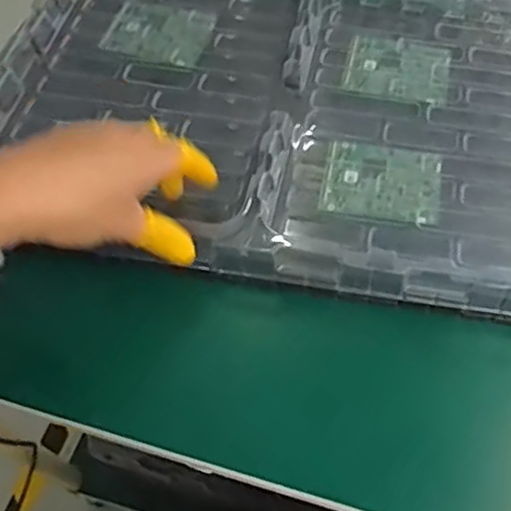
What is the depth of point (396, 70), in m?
0.578
